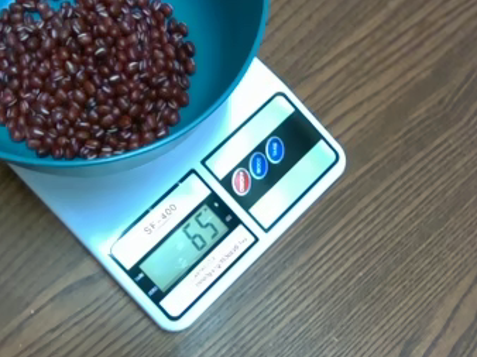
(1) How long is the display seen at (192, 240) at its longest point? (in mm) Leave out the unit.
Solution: 52
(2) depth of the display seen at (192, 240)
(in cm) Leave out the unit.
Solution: 25.8
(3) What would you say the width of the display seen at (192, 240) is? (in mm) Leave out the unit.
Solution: 20
